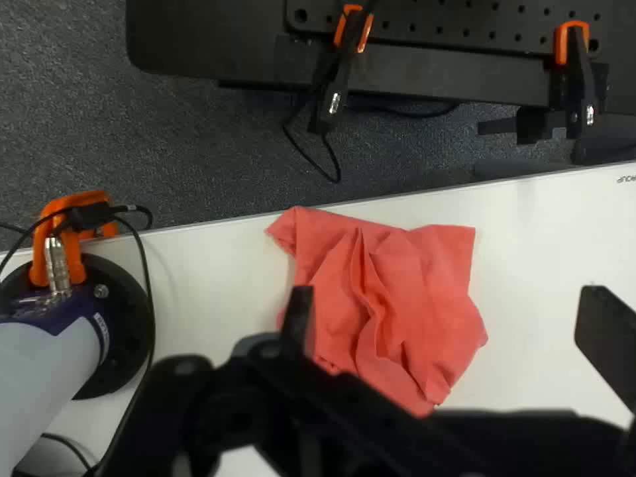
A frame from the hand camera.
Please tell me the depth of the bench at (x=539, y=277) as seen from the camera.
55.8 cm
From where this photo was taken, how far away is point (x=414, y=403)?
51.2 cm
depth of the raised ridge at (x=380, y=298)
46.1 cm
